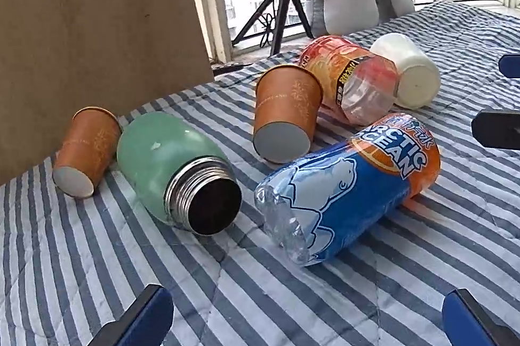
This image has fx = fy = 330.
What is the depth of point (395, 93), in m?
0.353
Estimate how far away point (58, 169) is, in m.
0.263
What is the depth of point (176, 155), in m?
0.222
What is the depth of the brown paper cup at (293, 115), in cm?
30.4
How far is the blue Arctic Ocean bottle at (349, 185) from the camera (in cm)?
21.1
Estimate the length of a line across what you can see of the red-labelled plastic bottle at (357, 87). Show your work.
True size ≈ 12.0 cm
Edges: (298, 59), (393, 104)
Apparent size = √((393 - 298)² + (104 - 59)²) = 105 px
